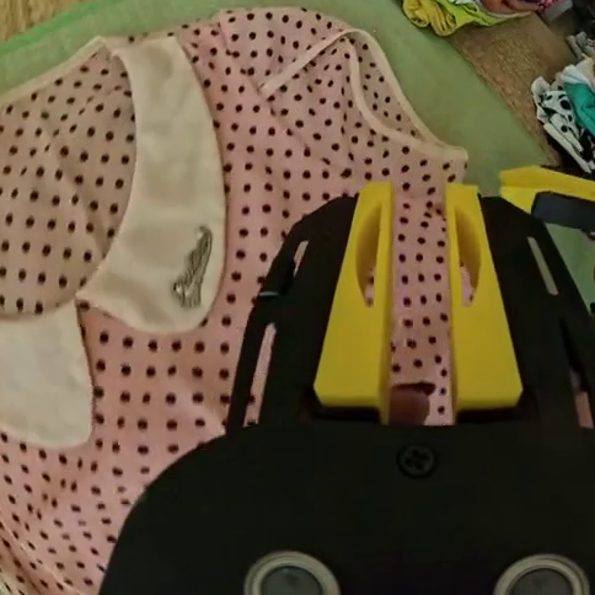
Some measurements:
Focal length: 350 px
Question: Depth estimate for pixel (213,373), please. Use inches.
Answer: 9.2 in

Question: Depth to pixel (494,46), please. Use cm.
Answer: 37.4 cm

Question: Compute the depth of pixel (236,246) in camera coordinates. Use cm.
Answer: 25.2 cm

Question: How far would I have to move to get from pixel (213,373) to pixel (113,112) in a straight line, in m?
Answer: 0.197 m

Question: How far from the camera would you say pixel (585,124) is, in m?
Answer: 0.315 m

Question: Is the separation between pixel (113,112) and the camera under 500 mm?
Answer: Yes

